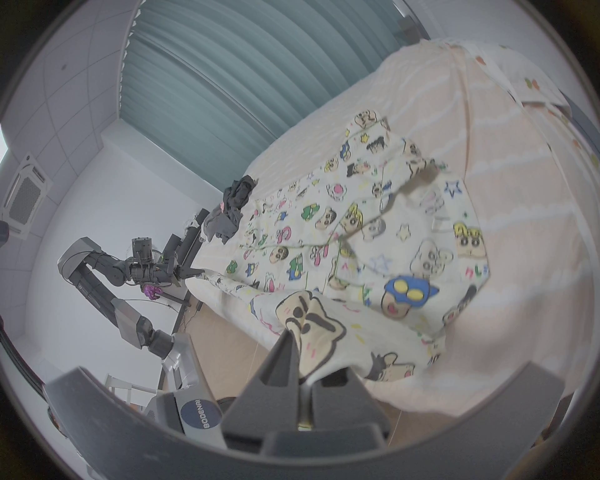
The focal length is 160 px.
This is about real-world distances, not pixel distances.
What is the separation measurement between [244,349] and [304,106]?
6.839ft

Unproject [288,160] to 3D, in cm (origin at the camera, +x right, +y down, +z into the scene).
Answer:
(-5.0, -37.4, 71.7)

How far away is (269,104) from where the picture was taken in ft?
4.35

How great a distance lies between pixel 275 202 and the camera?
0.53 meters

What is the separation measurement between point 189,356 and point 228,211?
0.64m

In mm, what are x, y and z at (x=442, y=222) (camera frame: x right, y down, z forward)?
(163, -20, 148)

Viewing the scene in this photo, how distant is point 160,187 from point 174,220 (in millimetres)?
585

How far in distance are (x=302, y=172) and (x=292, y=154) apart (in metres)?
0.29

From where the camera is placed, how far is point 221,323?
4.144 feet

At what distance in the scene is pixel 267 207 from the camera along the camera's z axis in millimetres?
553

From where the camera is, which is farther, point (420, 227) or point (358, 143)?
point (358, 143)

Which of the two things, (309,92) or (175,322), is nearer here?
(309,92)

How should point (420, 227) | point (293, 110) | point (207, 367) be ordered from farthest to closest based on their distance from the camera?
point (293, 110)
point (207, 367)
point (420, 227)

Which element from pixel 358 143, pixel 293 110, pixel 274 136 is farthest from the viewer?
pixel 274 136

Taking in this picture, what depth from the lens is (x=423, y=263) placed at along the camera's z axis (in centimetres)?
14.3

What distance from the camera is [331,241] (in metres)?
0.27

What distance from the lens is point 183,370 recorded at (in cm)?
30.3

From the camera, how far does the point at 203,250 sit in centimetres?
107.2

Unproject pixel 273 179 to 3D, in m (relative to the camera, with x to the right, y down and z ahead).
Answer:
(-0.122, -0.280, 0.720)

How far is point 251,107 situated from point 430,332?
6.672 ft

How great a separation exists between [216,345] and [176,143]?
2712 mm

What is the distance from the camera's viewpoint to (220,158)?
6.669ft

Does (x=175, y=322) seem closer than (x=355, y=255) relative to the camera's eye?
No
